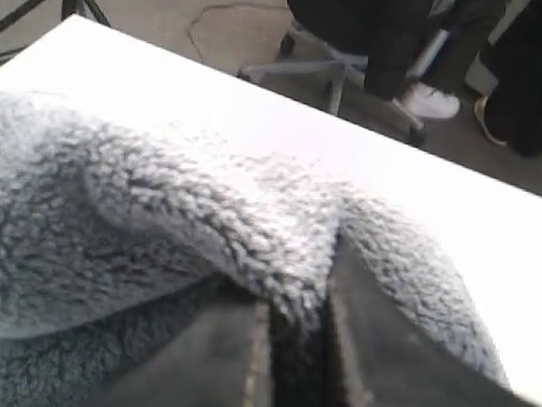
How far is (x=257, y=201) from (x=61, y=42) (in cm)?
68.8

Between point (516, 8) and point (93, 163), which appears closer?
point (93, 163)

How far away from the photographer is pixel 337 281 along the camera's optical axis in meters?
0.097

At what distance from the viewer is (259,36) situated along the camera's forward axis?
202.4 centimetres

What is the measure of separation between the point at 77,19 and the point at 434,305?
2.436 feet

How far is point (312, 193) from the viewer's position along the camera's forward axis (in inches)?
4.21

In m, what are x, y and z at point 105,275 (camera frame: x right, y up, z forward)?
(-0.028, -0.012, 0.107)

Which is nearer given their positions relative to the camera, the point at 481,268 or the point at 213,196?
the point at 213,196

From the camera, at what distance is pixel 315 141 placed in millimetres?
717

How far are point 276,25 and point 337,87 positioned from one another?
0.423 metres

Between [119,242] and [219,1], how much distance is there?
2131 mm

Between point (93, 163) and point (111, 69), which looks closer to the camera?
point (93, 163)

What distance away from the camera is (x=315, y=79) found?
1.884 metres

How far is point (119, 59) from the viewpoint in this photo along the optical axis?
725mm

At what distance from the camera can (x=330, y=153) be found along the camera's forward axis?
0.708 m

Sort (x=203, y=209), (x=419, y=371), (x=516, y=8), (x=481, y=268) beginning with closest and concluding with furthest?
1. (x=419, y=371)
2. (x=203, y=209)
3. (x=481, y=268)
4. (x=516, y=8)

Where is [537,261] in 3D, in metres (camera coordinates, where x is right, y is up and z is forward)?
(0.293, -0.063, 0.677)

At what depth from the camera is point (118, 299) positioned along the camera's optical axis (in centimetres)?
10.9

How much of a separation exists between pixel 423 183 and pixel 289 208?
2.095ft

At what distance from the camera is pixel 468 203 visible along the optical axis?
28.08 inches

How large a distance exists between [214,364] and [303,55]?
196.8 centimetres

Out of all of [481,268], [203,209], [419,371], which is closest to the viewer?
[419,371]

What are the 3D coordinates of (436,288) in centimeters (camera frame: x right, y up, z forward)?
(3.0, -1.5, 11.2)
